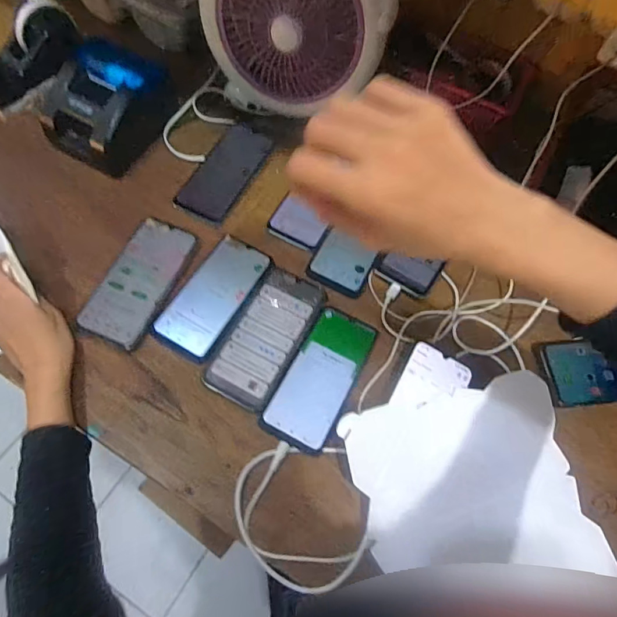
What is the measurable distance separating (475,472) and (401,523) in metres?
0.10

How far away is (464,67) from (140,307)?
0.61 m

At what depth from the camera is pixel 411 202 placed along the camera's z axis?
0.707 feet

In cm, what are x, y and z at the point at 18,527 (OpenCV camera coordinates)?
(-25.3, 19.1, 36.6)

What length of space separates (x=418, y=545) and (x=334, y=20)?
1.950ft

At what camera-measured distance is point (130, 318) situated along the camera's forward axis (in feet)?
1.60

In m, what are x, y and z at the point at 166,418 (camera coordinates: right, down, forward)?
(-0.155, 0.120, 0.458)

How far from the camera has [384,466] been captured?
0.43m

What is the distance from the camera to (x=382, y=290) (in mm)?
529

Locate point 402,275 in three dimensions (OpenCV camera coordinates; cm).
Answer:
(11.9, -4.2, 53.1)

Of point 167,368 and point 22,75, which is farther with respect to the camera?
point 22,75

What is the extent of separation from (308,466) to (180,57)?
0.62 m

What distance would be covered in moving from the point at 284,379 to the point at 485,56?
583 millimetres

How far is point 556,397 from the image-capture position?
0.49 m

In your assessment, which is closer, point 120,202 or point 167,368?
point 167,368

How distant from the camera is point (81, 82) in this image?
21.51 inches

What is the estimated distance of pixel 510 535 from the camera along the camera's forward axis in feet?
1.43

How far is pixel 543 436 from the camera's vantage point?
46.1 centimetres

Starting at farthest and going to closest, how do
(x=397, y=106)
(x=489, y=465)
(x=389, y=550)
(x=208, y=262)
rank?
(x=208, y=262), (x=489, y=465), (x=389, y=550), (x=397, y=106)

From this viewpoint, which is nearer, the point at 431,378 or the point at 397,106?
the point at 397,106

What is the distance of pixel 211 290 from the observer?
0.51 meters

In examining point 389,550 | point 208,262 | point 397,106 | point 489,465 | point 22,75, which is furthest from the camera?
point 22,75

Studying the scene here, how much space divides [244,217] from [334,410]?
0.28 metres
